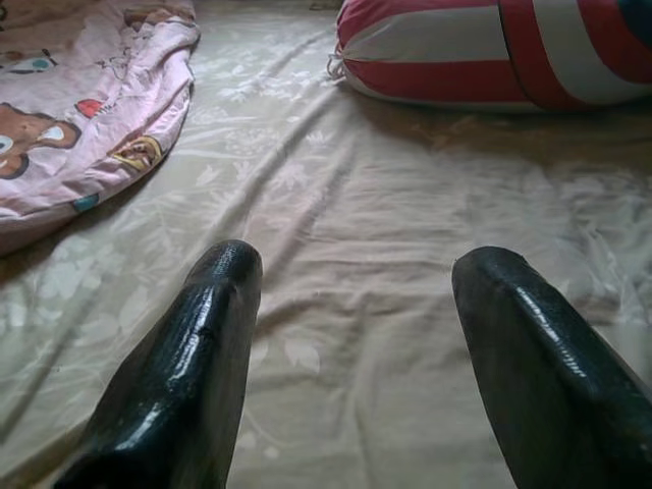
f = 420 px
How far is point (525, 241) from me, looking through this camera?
about 47.7 cm
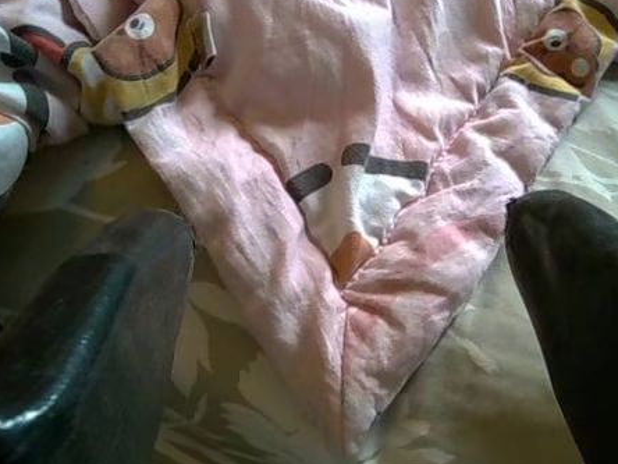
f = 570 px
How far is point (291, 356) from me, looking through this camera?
about 23.1 cm
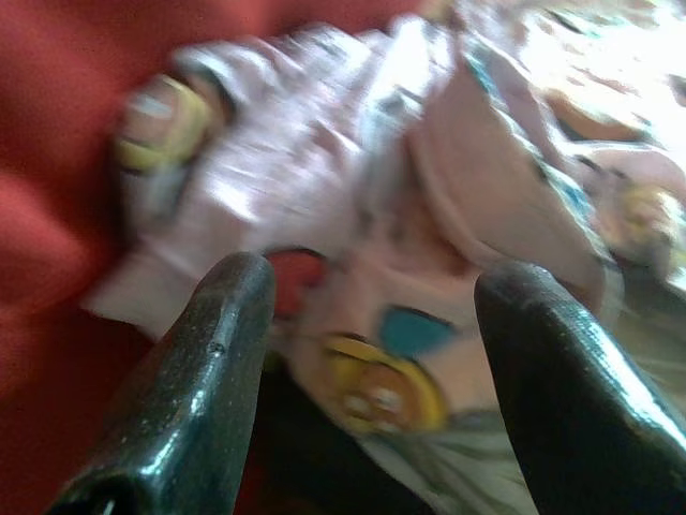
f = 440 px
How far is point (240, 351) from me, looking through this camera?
about 7.1 cm
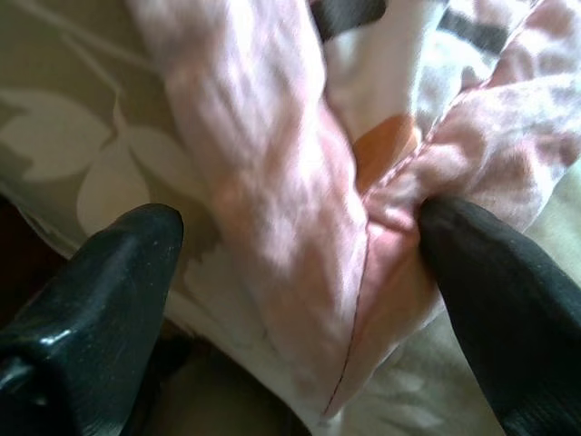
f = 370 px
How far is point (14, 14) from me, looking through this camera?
about 10.7 cm
